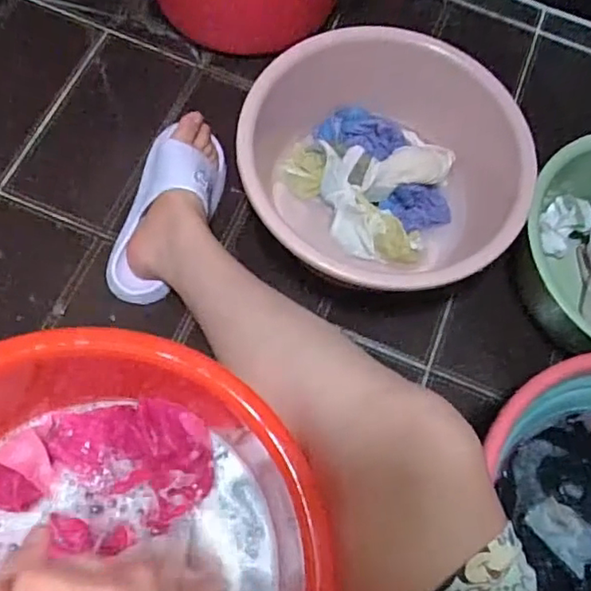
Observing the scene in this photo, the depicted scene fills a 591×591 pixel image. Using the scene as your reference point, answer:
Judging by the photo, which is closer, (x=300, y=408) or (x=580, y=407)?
(x=300, y=408)

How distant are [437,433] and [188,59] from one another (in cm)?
71.1

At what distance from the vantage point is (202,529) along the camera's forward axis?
1.706 feet

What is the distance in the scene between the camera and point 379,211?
0.785 metres

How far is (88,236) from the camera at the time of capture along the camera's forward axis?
2.569 ft

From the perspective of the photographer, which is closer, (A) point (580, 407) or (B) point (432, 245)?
(A) point (580, 407)

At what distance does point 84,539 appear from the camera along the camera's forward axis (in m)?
0.509

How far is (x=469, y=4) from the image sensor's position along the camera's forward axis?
1022mm

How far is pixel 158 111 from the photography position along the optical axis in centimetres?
88.4

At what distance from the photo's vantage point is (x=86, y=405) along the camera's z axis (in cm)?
55.0

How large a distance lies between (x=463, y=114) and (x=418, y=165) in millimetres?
128

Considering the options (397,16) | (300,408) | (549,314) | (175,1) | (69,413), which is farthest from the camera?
(397,16)

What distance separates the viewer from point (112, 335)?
1.459ft

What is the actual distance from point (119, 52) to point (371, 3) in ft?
1.538

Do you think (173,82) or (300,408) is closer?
(300,408)

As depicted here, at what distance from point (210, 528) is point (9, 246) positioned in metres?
0.474

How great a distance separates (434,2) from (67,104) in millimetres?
646

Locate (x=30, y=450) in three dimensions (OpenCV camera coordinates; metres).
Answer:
(-0.230, 0.134, 0.520)

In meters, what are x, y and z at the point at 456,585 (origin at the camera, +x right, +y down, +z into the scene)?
(0.101, 0.182, 0.377)

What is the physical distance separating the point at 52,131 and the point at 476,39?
0.711m

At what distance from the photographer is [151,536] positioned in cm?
51.5

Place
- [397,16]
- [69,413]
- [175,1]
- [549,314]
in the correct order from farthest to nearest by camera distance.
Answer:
[397,16]
[175,1]
[549,314]
[69,413]

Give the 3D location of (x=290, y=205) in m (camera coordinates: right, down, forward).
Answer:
(-0.007, -0.122, 0.819)
